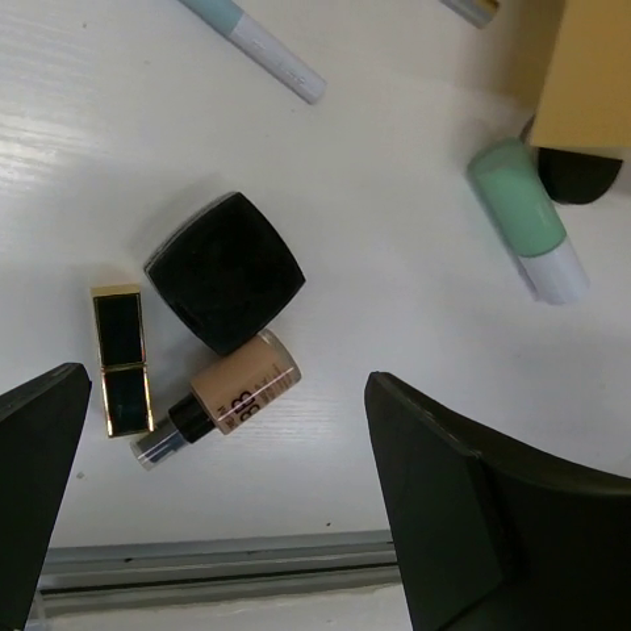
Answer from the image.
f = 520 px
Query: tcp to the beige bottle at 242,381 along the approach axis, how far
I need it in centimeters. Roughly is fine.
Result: 6
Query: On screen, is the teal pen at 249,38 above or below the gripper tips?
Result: above
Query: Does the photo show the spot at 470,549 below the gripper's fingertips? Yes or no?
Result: yes
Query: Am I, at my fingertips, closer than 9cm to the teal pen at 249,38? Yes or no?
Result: no
